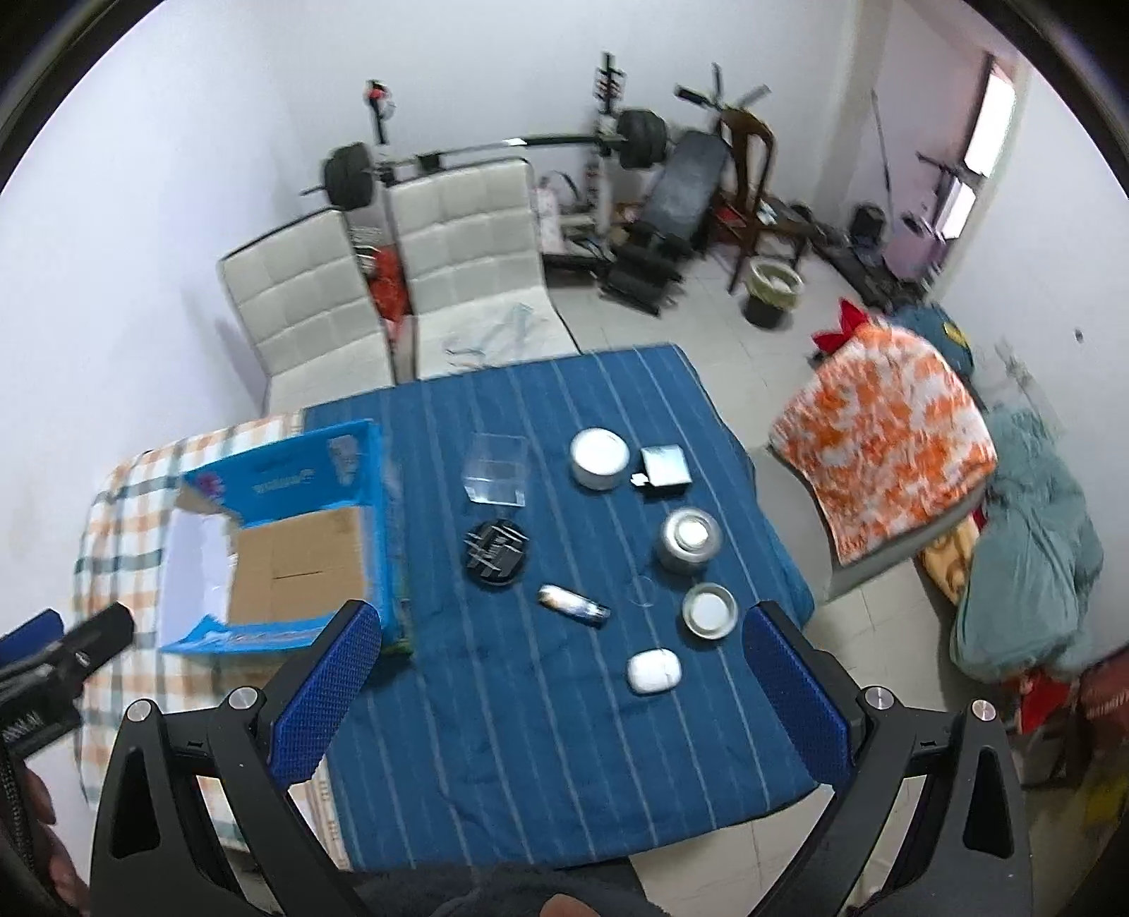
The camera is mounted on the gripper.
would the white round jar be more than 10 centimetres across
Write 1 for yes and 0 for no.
0
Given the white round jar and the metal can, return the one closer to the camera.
the metal can
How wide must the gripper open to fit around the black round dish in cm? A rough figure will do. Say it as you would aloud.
seven centimetres
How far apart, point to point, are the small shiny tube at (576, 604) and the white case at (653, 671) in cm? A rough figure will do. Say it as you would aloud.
eleven centimetres
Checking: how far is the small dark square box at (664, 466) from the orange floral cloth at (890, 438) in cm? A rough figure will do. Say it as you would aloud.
forty-nine centimetres
